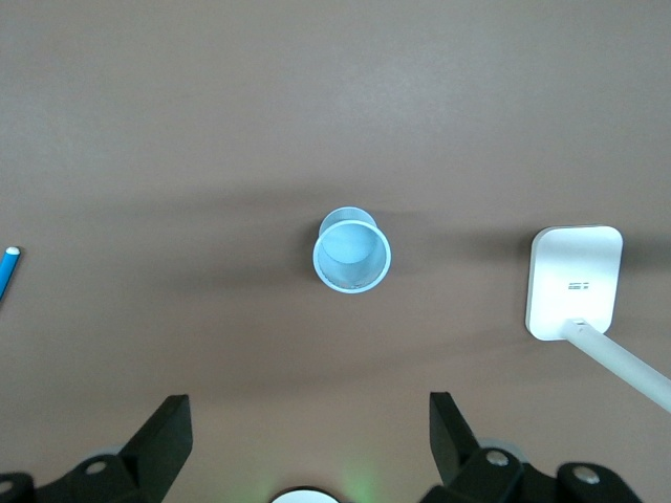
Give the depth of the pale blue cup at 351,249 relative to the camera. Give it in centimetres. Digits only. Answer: 55.8
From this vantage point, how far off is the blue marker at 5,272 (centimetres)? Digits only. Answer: 56.6
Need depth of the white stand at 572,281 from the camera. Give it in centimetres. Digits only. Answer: 56.0
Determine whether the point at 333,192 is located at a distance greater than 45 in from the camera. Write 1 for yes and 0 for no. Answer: 0
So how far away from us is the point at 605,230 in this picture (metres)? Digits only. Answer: 0.546
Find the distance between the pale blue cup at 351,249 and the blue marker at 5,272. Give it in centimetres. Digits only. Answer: 48.8
